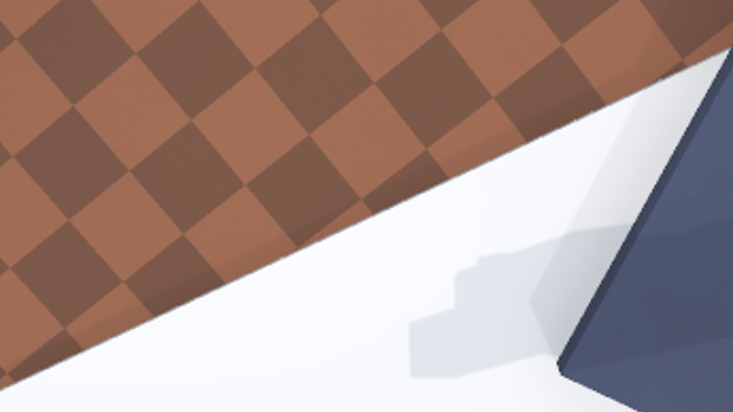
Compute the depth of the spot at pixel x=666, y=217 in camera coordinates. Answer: Approx. 6.6 inches
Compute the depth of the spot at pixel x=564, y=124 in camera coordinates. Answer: Approx. 6.8 inches
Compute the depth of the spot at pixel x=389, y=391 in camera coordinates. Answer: Approx. 7.2 inches
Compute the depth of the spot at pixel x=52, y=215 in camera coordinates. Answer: Approx. 7.2 inches
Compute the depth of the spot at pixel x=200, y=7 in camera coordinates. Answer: Approx. 6.8 inches
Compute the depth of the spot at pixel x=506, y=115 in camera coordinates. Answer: Approx. 6.8 inches
